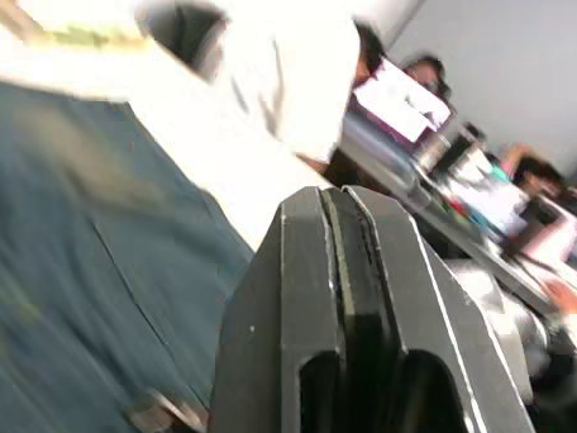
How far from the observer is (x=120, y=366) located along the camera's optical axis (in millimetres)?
254

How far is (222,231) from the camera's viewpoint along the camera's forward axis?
1.376 ft

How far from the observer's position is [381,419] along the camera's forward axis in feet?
0.211

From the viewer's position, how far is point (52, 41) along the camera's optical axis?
1.603ft

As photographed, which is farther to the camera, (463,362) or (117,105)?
(117,105)

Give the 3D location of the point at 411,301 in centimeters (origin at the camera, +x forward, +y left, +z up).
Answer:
(6.4, -1.6, -1.1)

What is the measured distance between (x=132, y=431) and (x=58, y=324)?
0.063 meters

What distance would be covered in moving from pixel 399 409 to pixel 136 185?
0.350 metres

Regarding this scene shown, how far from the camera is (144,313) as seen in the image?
0.292 m

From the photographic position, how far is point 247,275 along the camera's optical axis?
7.2cm

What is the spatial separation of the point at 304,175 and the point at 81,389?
0.528m

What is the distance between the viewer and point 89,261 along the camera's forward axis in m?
0.293

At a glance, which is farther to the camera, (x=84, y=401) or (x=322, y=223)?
(x=84, y=401)

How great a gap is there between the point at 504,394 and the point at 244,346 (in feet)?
0.103

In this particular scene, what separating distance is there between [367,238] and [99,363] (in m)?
0.213

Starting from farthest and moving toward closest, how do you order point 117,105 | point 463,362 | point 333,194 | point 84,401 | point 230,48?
1. point 230,48
2. point 117,105
3. point 84,401
4. point 333,194
5. point 463,362

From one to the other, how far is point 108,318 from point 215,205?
0.191m

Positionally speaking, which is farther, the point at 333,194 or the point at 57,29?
the point at 57,29

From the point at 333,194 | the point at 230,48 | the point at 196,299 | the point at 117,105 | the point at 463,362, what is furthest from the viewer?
the point at 230,48

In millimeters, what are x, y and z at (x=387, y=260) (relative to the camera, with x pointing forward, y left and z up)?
(68, -14, -6)

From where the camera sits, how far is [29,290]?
0.252 meters

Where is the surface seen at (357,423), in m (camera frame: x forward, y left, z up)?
(0.067, -0.009, -0.028)

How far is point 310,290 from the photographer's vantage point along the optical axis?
0.065 m
